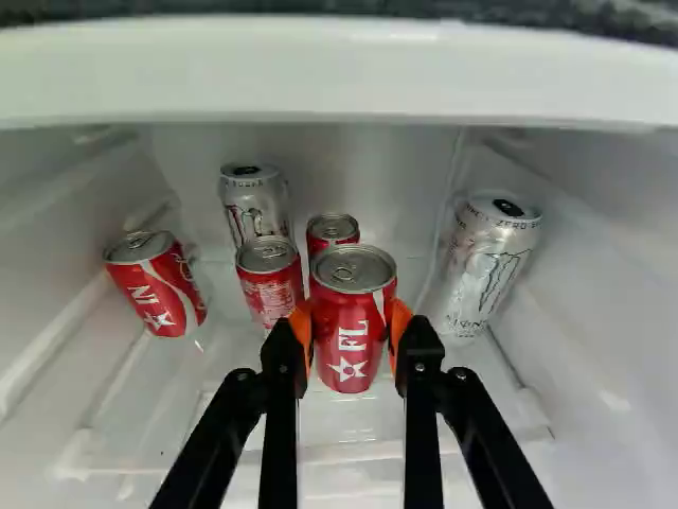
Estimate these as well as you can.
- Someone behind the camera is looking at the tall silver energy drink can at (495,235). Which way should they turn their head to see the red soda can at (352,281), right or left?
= left
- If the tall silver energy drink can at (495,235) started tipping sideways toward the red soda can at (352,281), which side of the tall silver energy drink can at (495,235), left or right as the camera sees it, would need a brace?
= left
